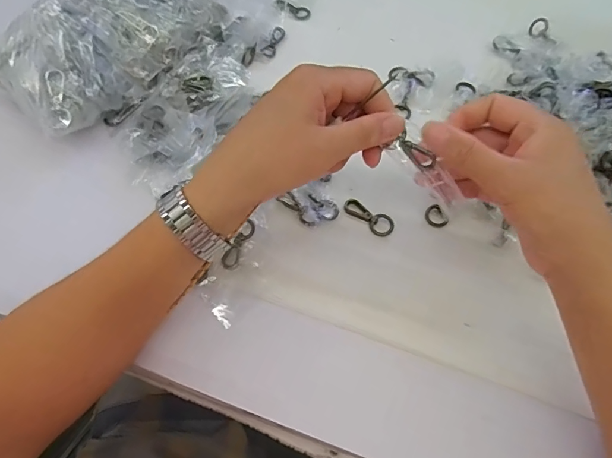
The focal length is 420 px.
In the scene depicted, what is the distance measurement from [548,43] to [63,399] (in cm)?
59.2

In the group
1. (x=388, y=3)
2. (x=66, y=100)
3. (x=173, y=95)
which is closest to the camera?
(x=66, y=100)

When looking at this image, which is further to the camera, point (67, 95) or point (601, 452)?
point (67, 95)

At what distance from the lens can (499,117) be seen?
11.89 inches

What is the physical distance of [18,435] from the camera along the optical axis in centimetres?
27.9

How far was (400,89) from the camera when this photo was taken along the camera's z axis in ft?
1.50

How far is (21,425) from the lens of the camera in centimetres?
28.0

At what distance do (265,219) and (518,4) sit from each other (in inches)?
17.65

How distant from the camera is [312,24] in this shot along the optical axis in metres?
0.53

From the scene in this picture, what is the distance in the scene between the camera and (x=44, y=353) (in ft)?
0.94

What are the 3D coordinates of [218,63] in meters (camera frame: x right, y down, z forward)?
(-0.097, -0.184, 0.461)

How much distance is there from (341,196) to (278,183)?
124 mm

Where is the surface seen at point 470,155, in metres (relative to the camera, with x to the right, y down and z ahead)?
(0.110, -0.049, 0.278)

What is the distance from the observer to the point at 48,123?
0.40m

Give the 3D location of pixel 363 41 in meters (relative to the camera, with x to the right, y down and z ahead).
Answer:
(0.072, -0.235, 0.519)

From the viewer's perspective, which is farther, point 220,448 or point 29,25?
point 220,448

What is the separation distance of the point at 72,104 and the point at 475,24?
18.57 inches

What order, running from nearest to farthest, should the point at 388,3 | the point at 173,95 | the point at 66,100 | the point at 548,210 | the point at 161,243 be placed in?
the point at 548,210
the point at 161,243
the point at 66,100
the point at 173,95
the point at 388,3

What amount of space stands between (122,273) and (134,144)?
0.581 feet

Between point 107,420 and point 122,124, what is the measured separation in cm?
31.8

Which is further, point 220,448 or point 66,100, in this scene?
point 220,448

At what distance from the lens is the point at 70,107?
40.5 centimetres

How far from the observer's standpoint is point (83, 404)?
30.4cm
